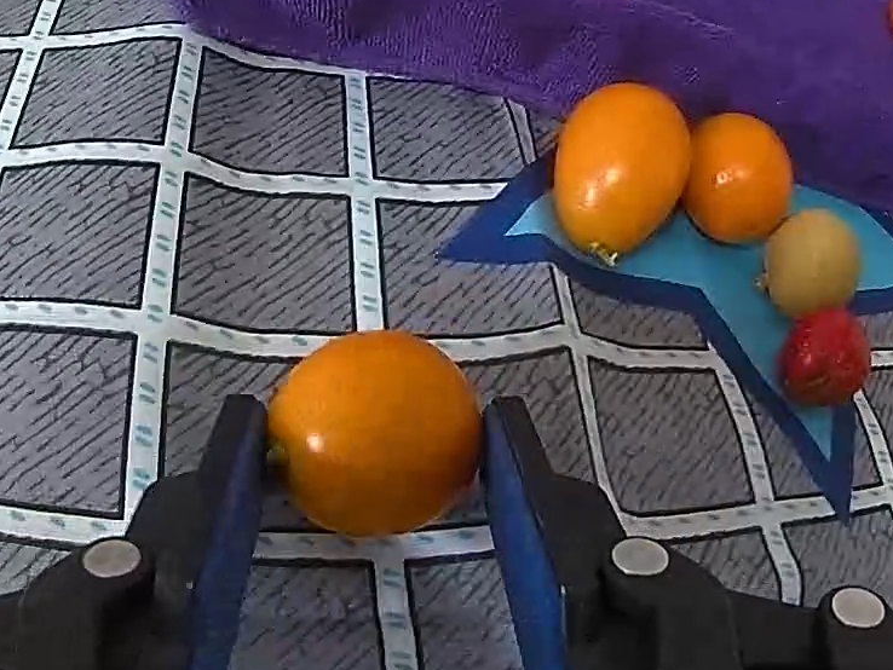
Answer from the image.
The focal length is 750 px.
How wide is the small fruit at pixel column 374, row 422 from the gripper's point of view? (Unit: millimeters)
31 mm
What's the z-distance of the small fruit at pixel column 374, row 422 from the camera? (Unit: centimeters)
The small fruit at pixel column 374, row 422 sits about 10.7 cm away.
